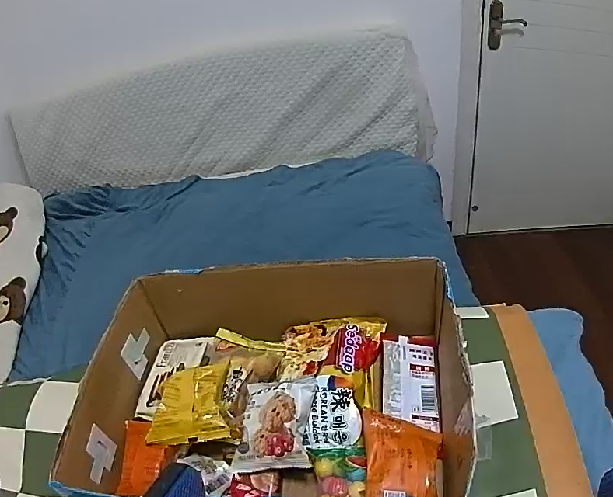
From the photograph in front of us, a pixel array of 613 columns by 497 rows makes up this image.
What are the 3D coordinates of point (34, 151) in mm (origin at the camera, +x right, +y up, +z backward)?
(-998, 382, -1533)

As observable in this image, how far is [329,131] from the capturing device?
58.95 inches

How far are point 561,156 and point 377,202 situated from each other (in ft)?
3.012

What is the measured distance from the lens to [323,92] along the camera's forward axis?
1.450 m

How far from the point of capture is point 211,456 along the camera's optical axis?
0.412m

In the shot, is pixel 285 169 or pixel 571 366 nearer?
pixel 571 366

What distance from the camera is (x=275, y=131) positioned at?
1.500 meters

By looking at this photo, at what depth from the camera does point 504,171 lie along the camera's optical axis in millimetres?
1694

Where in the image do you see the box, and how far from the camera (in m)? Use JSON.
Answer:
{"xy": [99, 393], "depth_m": 0.406}

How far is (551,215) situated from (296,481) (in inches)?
70.24

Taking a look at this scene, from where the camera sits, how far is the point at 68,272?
1.262 m

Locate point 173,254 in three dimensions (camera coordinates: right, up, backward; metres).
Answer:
(-0.345, -0.007, -1.218)

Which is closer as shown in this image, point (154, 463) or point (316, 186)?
point (154, 463)

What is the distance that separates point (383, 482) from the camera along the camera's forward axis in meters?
0.328

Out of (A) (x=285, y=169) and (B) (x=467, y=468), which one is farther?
(A) (x=285, y=169)

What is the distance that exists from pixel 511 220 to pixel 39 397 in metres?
1.777

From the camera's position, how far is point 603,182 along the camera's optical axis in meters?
1.736

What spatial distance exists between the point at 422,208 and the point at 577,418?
862 millimetres
